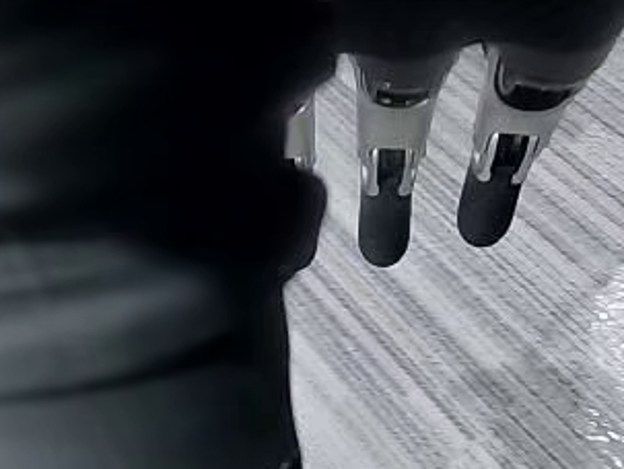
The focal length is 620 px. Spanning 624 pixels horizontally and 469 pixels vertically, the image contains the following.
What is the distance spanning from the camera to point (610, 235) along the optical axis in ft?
1.945

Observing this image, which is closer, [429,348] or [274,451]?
[274,451]

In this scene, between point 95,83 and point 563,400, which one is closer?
point 95,83

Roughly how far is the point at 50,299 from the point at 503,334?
0.592 metres

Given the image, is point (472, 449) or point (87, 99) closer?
point (87, 99)

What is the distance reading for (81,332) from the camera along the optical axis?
0.065 metres

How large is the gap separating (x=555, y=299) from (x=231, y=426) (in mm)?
575

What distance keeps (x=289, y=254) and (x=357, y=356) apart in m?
0.622

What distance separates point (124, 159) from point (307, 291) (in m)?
0.681

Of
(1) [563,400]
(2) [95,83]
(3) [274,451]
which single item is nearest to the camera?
(2) [95,83]

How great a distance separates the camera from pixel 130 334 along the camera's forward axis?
66mm

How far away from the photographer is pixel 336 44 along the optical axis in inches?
2.82

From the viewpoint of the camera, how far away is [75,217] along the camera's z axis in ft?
0.201

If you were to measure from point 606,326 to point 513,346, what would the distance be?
8.6 centimetres

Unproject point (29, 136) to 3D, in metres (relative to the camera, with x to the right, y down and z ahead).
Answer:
(-0.024, -0.008, 0.058)

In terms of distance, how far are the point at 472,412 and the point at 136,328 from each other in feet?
1.920

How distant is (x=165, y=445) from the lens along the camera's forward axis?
7.2cm

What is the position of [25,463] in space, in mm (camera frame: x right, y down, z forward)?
(-34, 27, 72)

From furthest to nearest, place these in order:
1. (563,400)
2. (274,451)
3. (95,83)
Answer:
(563,400)
(274,451)
(95,83)

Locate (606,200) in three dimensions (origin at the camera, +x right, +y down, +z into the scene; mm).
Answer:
(282, -32, 605)

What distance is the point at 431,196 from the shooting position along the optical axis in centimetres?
69.3

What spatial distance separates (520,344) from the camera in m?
0.596

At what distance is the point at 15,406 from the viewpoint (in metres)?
0.068
